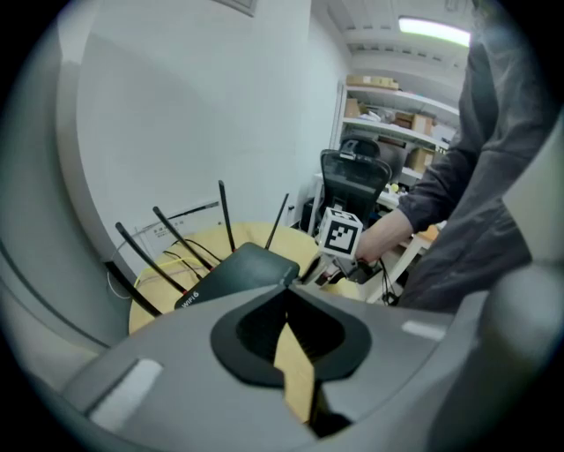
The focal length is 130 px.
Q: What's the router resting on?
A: It's on the round yellow table.
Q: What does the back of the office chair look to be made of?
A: It looks like black mesh.
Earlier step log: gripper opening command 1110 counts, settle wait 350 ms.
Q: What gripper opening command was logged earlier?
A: The logged gripper opening command was 1110 counts.
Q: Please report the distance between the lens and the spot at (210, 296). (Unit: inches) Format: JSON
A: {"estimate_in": 8.7}
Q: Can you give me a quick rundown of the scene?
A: A black router with several antennas sits on a round yellow table by a white wall. A person in dark clothing stands on the right, with a hand near a cube that has a black-and-white marker on it. Behind them are a mesh-backed office chair and shelves holding boxes.
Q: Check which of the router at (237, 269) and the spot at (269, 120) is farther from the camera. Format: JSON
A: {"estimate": "spot at (269, 120)"}
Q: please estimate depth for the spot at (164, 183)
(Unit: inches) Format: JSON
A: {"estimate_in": 12.5}
